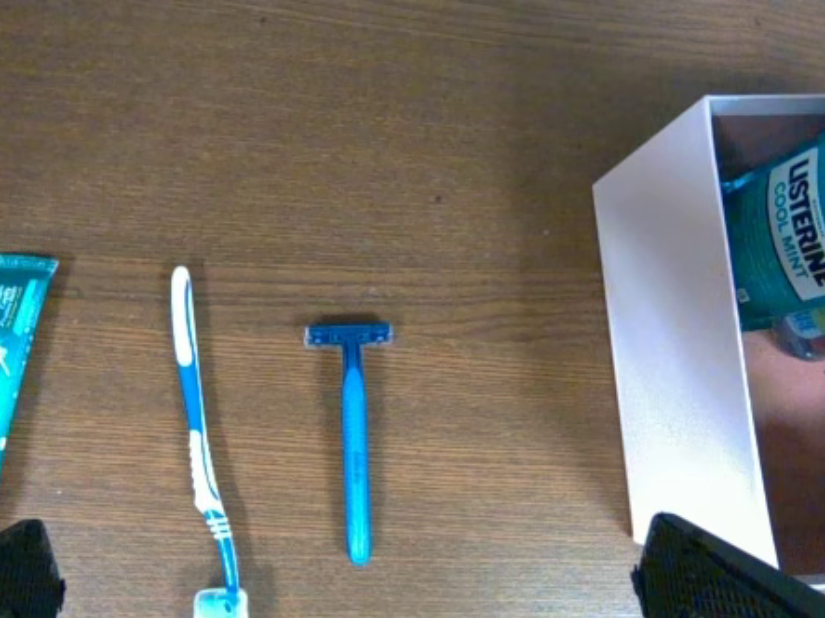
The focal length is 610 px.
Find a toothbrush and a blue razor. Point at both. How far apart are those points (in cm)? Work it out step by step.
Toothbrush: at (222, 604), depth ≈ 27.2 cm
Blue razor: at (349, 335), depth ≈ 29.6 cm
Difference in the image plane ≈ 13.4 cm
Depth difference = 29.6 − 27.2 = 2.4 cm
Distance = √(difference in the image plane² + depth difference²) = √(13.4² + 2.4²) = 13.6 cm
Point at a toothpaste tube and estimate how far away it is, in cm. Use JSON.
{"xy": [19, 272], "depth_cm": 28.6}
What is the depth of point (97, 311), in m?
0.296
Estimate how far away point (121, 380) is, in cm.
29.2
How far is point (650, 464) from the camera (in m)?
0.284
